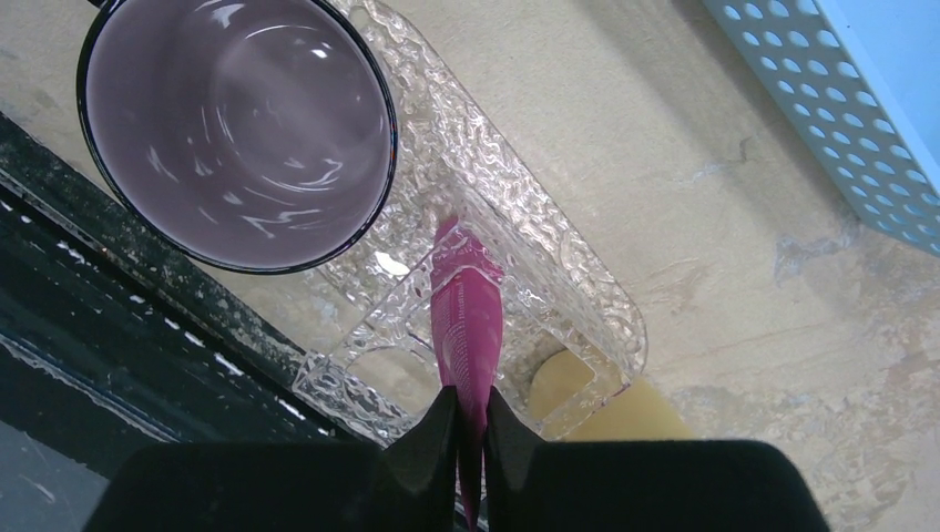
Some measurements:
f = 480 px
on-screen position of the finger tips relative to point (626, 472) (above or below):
above
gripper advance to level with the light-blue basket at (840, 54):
89 mm
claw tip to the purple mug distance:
159 mm
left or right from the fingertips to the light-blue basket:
right
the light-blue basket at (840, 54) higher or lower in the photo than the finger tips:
higher
